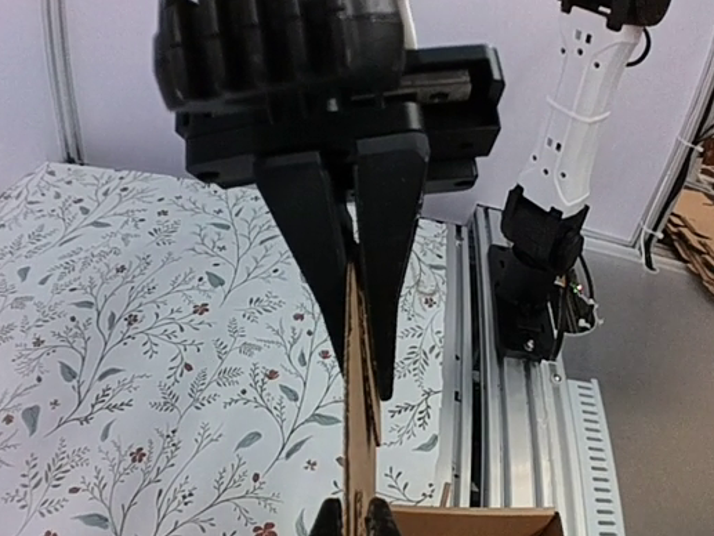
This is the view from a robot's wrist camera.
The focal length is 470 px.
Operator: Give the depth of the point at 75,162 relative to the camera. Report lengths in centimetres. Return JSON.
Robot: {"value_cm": 76.6}
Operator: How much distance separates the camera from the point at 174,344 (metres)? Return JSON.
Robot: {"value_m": 0.435}
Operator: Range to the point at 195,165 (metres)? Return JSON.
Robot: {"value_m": 0.135}
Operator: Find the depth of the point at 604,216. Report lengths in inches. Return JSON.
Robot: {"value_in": 26.9}
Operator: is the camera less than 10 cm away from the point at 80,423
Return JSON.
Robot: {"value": false}
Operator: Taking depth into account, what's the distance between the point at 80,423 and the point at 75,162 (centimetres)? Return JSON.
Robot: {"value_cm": 61.0}
